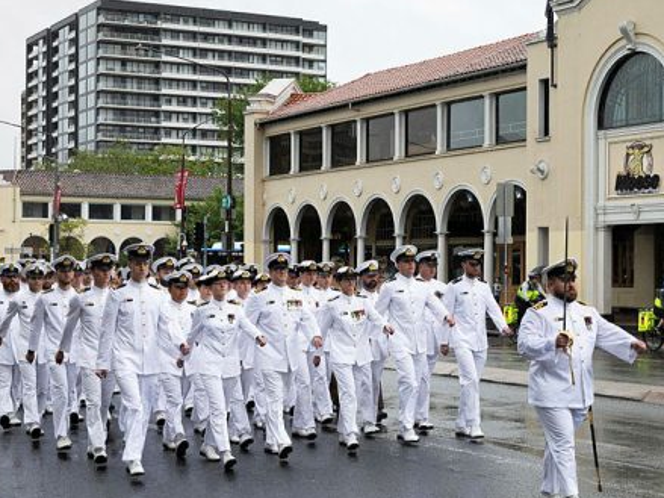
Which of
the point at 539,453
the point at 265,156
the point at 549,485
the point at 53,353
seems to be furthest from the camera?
the point at 265,156

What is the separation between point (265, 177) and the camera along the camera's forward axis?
184ft

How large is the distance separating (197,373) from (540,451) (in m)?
3.33

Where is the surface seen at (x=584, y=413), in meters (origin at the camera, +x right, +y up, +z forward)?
(1.84, -1.20, 9.40)

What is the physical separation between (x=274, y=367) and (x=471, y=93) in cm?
3098

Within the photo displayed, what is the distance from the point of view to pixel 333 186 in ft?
166

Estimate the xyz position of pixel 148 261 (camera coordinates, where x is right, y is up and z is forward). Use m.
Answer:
(-1.72, -0.12, 12.39)

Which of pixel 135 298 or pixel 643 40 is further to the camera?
pixel 643 40

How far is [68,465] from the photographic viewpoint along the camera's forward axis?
12.0 m

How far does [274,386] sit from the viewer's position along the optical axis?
12695mm

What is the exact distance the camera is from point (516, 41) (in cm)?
4406

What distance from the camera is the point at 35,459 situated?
1241 centimetres

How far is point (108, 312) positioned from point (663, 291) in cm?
1764

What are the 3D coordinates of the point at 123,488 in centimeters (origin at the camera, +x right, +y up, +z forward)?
(-169, -194, 1063)

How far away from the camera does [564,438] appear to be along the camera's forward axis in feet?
29.7

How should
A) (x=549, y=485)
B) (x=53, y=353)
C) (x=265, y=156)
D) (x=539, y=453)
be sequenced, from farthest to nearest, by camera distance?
(x=265, y=156) > (x=53, y=353) > (x=539, y=453) > (x=549, y=485)

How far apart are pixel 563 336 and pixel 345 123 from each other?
41670 mm

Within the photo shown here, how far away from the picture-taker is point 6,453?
12849mm

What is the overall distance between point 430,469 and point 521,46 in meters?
32.8

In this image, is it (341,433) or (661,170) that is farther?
(661,170)

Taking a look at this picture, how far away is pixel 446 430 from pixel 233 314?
2878mm

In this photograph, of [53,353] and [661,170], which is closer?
[53,353]

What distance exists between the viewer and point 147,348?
12.2 meters
